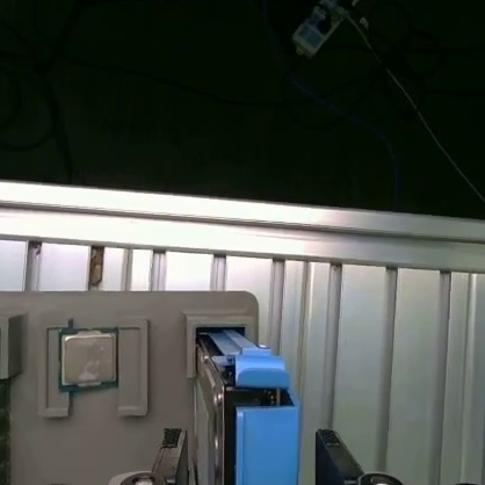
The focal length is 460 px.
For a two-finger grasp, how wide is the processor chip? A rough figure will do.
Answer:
about 0.03 meters
